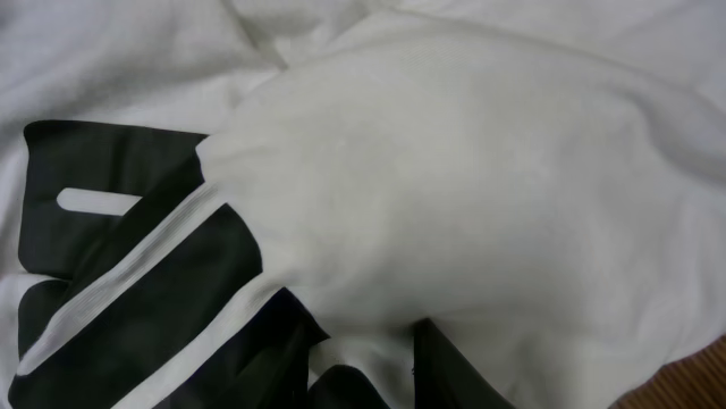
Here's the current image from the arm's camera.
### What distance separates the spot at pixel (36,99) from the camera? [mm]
114

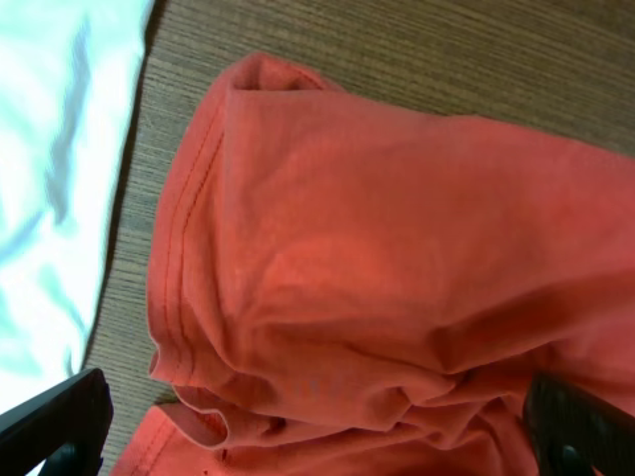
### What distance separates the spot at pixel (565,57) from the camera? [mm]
190

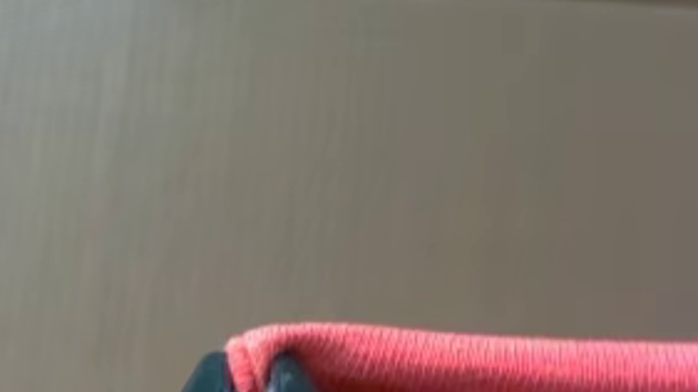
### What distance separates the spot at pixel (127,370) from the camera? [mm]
304

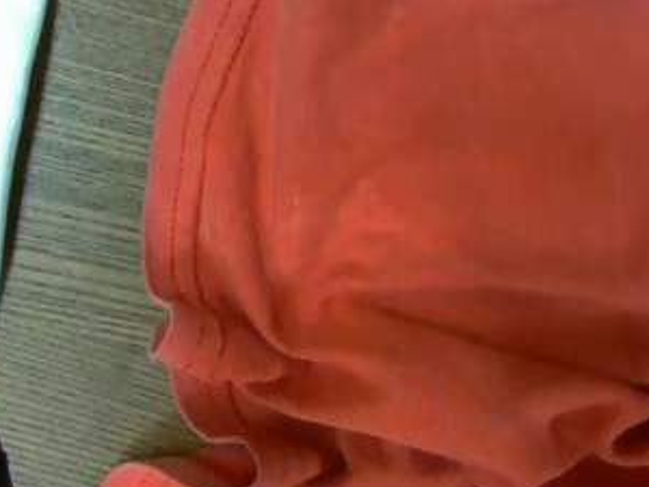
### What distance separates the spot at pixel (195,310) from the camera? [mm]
181

